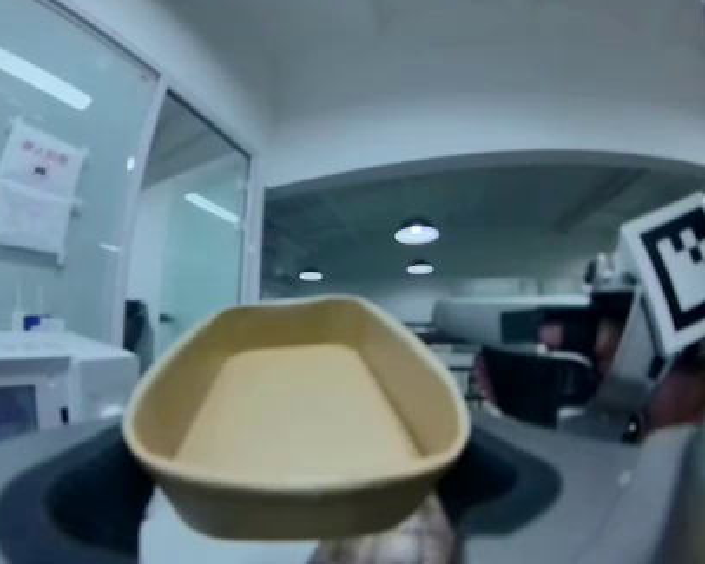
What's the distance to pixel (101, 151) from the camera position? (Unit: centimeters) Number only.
72.1

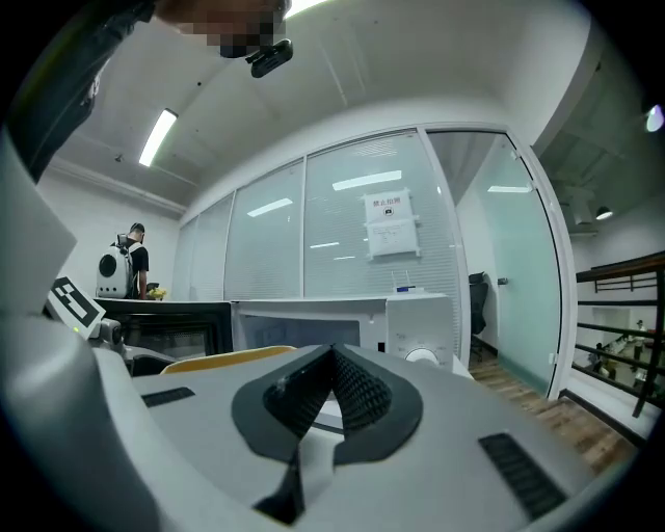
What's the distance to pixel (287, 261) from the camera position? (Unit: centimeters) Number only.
127.6

